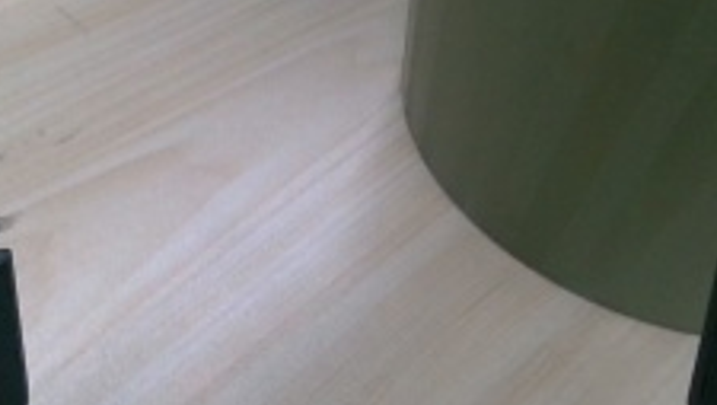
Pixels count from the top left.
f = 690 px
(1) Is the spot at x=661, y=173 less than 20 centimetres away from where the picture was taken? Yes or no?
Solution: Yes
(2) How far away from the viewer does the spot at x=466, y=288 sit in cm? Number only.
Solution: 18.3
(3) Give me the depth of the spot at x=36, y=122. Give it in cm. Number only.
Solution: 20.0
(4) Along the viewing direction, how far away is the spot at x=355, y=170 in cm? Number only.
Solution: 20.4
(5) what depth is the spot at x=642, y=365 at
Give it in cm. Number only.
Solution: 17.5
